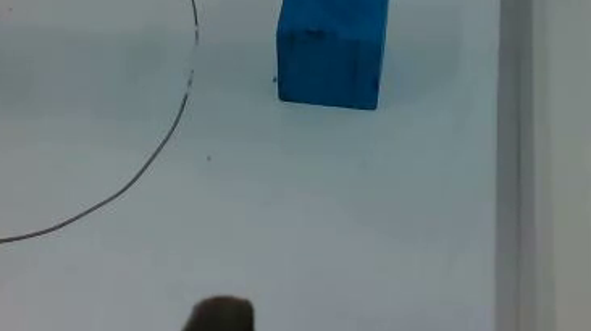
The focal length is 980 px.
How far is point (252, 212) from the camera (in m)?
0.44
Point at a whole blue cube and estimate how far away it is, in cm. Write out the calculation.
Position in the image: (333, 34)
Edges: (276, 29), (384, 40)
Apparent size = sqrt((384 - 276)^2 + (40 - 29)^2) = 109 px
Actual size: about 4.9 cm
Depth = focal length * actual size / apparent size = 980 * 4.9 / 109 = 44.1 cm
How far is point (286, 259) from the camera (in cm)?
42.3
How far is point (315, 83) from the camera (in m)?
0.47
